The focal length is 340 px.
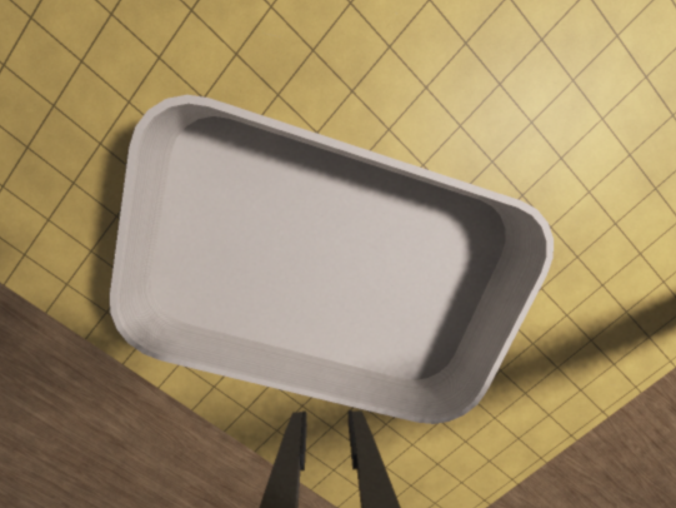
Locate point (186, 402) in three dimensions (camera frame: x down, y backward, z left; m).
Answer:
(0.149, -0.324, 0.152)

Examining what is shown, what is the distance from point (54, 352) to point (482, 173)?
1.28 metres

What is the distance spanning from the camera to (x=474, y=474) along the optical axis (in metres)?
0.37

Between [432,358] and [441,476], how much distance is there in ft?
0.50

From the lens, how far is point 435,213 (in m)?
0.29

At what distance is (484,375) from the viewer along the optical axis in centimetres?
27.6

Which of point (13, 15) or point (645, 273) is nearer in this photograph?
point (13, 15)

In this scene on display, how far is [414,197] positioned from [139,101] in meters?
0.23

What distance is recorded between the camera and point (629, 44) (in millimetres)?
273

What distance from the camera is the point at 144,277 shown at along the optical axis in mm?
274

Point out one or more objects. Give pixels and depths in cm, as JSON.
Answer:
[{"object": "bin", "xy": [318, 263], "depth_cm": 29.5}]

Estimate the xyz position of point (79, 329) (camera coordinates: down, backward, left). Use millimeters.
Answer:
(70, -298, 240)

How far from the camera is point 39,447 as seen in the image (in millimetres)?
1074

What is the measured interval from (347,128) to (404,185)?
0.07m

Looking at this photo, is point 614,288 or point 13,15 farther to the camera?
point 614,288

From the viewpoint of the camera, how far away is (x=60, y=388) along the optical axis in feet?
3.37

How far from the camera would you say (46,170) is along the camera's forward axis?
0.26 meters
